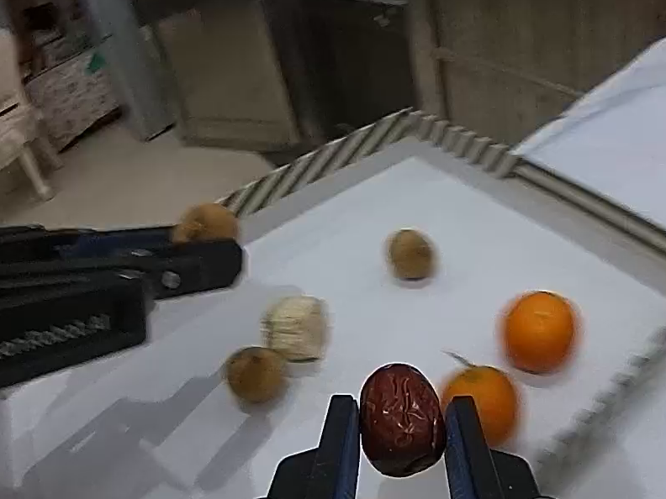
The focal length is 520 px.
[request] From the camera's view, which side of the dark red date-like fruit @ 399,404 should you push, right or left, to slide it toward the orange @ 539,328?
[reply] left
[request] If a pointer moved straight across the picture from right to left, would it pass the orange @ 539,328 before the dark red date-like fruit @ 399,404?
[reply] yes
